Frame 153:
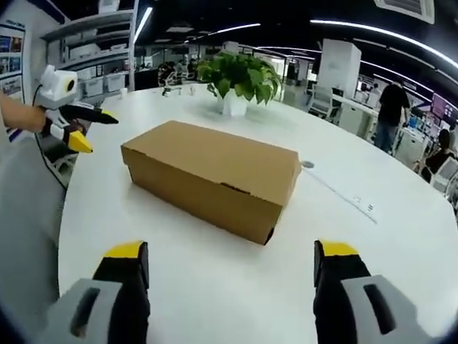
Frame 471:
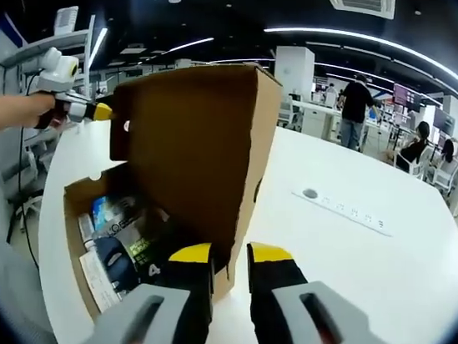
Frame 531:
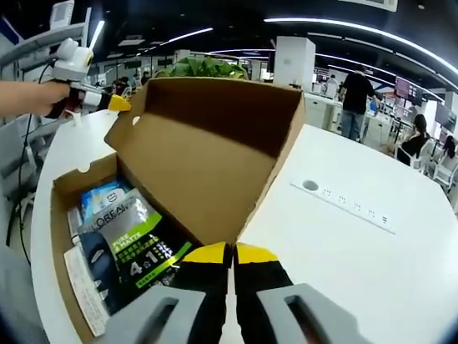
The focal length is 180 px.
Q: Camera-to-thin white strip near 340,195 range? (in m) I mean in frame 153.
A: 0.346 m.
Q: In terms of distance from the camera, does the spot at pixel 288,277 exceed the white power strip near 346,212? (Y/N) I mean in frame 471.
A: N.
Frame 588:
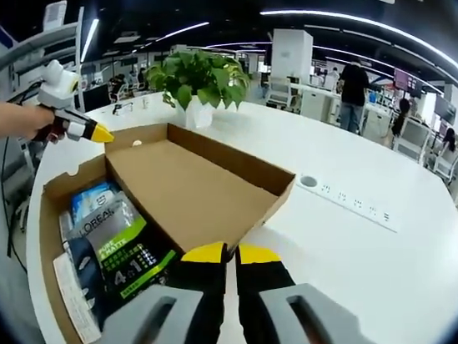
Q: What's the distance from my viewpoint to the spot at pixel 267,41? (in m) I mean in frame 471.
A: 4.264 m.
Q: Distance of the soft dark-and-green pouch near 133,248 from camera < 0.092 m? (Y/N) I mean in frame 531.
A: N.
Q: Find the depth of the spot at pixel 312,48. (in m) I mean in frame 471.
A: 4.050 m.
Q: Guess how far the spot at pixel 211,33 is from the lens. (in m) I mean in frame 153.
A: 5.077 m.
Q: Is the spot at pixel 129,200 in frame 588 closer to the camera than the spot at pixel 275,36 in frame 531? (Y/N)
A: Y.
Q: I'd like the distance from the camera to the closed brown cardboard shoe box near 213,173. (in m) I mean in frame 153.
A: 0.231 m.
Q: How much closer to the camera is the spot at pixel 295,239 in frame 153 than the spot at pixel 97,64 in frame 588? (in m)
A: 3.761 m.
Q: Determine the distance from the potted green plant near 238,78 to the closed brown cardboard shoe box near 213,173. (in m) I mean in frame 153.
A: 0.539 m.
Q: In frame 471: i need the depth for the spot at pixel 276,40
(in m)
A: 4.107 m.
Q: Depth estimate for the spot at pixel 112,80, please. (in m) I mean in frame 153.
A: 1.696 m.
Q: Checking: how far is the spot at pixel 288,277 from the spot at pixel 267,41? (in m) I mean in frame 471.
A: 5.979 m.
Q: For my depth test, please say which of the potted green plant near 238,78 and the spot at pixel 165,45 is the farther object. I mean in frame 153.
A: The spot at pixel 165,45.
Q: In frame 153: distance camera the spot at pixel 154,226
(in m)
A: 0.253 m.
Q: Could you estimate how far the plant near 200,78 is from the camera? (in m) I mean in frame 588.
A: 0.493 m.
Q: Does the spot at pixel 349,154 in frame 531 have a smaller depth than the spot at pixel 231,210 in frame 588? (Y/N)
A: N.
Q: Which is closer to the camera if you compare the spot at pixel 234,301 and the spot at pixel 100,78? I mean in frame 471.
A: The spot at pixel 234,301.
